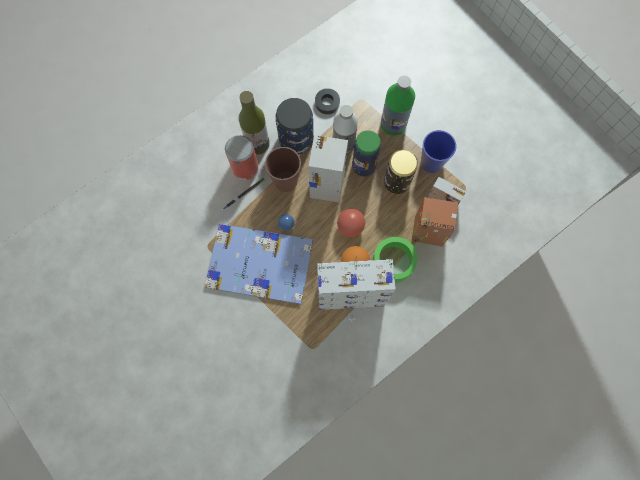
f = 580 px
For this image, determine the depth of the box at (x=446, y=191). The box at (x=446, y=191) sits about 4.4 feet away.
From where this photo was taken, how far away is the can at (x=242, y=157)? The camera is 4.3 feet from the can at (x=242, y=157).
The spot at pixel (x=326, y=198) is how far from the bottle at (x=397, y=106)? roughly 0.9 feet
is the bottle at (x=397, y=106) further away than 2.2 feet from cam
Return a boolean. true
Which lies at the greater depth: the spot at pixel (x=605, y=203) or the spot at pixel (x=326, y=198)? Looks like the spot at pixel (x=605, y=203).
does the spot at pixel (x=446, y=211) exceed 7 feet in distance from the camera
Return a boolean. false
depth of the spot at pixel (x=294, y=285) It's about 4.4 feet away.
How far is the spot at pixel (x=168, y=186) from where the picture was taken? 4.7 feet.
